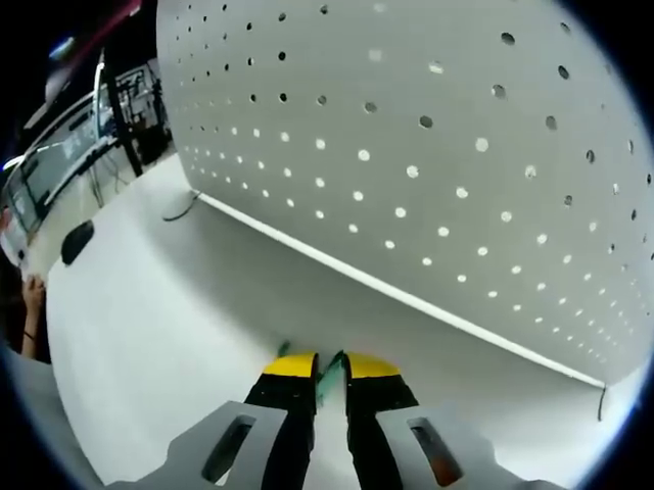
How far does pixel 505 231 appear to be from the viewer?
0.081m

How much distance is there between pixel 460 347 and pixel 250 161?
0.708 ft

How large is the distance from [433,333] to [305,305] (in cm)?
10.1

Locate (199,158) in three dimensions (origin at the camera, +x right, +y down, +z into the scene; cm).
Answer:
(-13.8, -9.9, 18.2)

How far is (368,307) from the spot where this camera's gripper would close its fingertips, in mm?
38

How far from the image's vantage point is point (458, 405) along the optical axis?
0.105 meters

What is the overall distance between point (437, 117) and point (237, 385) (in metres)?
0.185

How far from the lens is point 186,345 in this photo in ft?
0.419

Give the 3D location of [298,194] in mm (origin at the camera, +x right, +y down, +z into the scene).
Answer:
(-22, -40, 145)

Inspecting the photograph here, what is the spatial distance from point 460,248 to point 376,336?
0.083 m

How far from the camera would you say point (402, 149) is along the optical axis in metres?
0.088

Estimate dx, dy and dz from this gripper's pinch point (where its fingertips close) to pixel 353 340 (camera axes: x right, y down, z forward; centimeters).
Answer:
(0.4, 0.6, 1.4)

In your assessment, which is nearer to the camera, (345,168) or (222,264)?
(345,168)

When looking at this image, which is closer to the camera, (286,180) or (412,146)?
(412,146)

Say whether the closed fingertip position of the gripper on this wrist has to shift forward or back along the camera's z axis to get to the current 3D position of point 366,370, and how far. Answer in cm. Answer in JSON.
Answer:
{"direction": "back", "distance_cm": 4.1}

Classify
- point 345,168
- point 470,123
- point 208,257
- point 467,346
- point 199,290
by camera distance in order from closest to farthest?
point 470,123, point 345,168, point 467,346, point 199,290, point 208,257

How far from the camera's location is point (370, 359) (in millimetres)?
97

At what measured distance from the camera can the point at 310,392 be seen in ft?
0.218

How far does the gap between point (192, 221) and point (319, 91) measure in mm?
208

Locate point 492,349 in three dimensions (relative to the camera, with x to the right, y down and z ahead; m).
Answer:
(0.135, 0.081, 0.130)

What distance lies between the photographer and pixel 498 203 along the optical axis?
76 millimetres

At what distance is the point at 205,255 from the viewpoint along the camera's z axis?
18.4 cm

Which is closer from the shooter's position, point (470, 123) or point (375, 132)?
point (470, 123)

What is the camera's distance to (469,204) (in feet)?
0.283

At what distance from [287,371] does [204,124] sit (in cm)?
19.7

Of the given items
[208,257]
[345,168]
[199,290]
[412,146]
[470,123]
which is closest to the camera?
[470,123]

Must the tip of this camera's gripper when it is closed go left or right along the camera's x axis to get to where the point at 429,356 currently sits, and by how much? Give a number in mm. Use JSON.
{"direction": "right", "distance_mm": 60}
